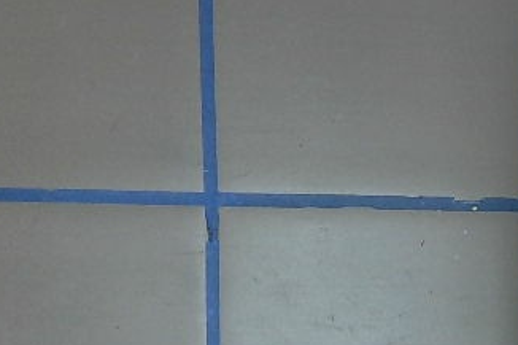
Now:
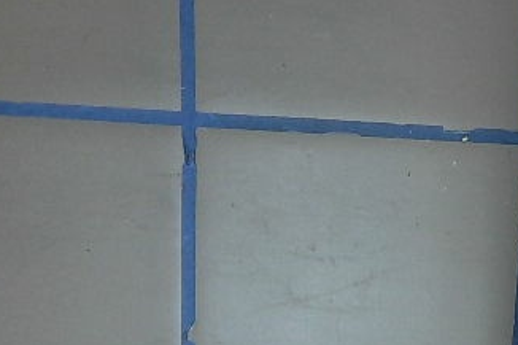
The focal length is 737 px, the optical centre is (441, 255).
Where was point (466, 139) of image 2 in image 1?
[476, 208]
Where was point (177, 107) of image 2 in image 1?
[200, 188]
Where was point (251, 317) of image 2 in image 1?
out of view
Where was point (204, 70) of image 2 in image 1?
[225, 153]
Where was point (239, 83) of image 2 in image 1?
[258, 164]
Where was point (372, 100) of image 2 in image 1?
[385, 175]
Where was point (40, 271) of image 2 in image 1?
out of view
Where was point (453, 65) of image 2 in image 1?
[461, 140]
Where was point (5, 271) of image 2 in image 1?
out of view
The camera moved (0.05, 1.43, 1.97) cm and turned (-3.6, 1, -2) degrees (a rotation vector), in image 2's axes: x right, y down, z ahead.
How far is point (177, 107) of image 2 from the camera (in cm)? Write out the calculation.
Same point in image 1: (200, 188)
Lens distortion: small
Corrected for the turn = (200, 188) rotated by (3.6, -1, 2) degrees = (187, 132)
Parallax in y = 132 - 107 = 25 px
Pixels from centre = 132 - 255 = -123 px
Depth = (focal length * move down - pixels from centre * move ahead) / parallax = (737 * 1.43 - (-123) * 1.97) / 25 = (1053.91 - (-242.31)) / 25 = 1296.22 / 25 = 51.8 cm
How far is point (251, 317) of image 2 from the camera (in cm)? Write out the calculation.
Same point in image 1: out of view, so can't triangulate
Estimated depth: about 53.4 cm
